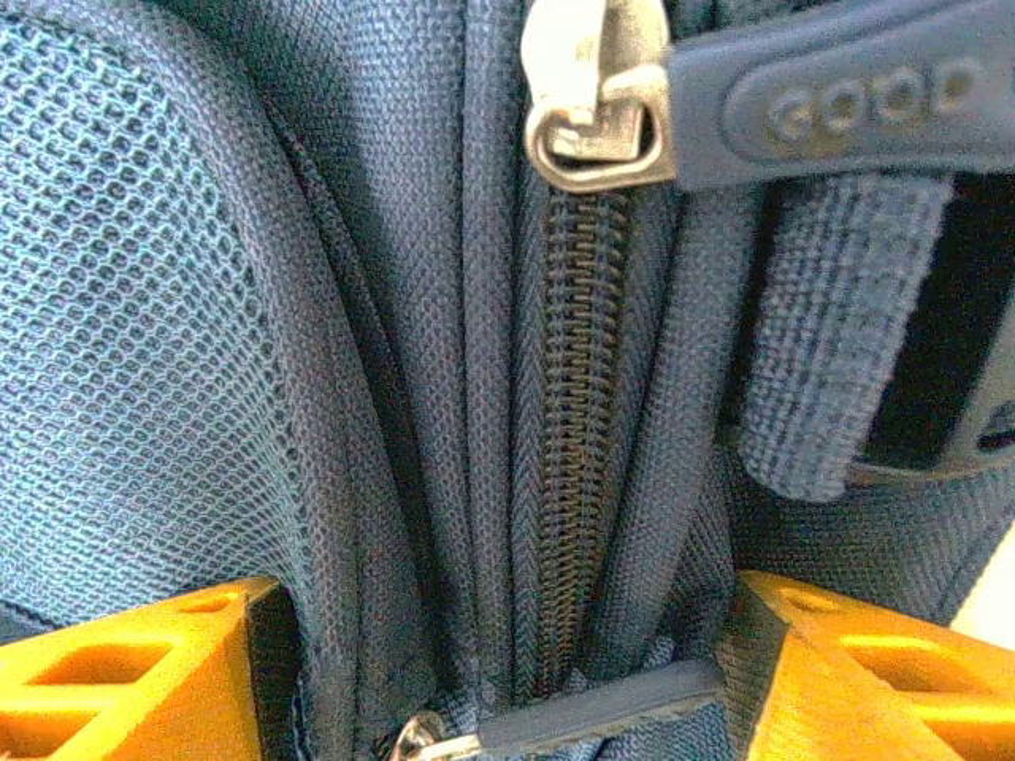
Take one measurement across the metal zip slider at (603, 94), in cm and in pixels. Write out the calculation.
Actual size: about 1.1 cm
Edge pixels: (533, 97), (666, 92)
Apparent size = sqrt((666 - 533)^2 + (97 - 92)^2) = 133 px
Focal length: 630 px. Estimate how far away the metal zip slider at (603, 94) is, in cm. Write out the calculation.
Depth = focal length * actual size / apparent size = 630 * 1.1 / 133 = 5.2 cm
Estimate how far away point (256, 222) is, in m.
0.064
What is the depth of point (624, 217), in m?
0.061
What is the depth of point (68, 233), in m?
0.067
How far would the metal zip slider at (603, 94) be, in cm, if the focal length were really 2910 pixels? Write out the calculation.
Depth = focal length * actual size / apparent size = 2910 * 1.1 / 133 = 24.1 cm
